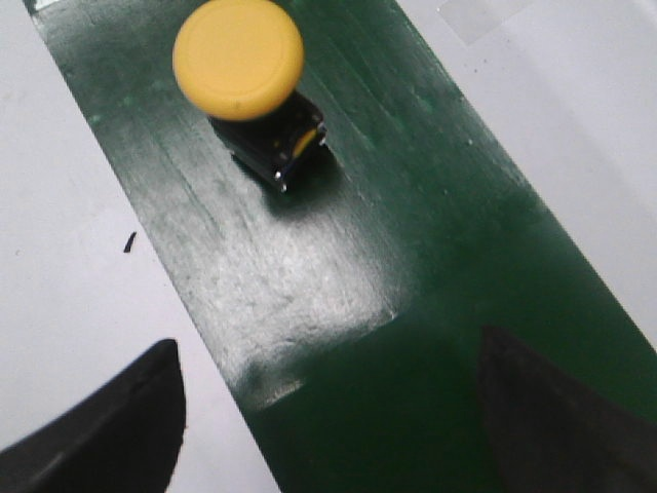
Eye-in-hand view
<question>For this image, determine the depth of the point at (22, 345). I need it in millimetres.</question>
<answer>278 millimetres</answer>
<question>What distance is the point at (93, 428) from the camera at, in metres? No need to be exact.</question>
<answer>0.08 metres</answer>
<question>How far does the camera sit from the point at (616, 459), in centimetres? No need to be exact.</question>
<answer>7 centimetres</answer>
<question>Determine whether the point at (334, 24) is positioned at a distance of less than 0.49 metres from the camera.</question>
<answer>Yes</answer>
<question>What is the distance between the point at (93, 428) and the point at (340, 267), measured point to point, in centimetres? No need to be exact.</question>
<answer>14 centimetres</answer>
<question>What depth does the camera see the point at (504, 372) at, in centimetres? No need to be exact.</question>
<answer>10 centimetres</answer>
